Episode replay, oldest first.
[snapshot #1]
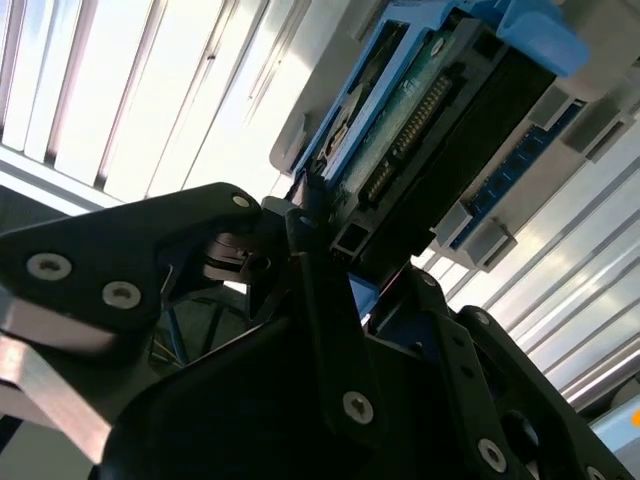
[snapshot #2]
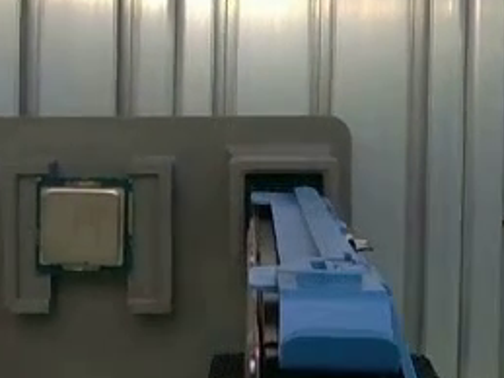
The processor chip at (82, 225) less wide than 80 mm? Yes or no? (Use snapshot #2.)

yes

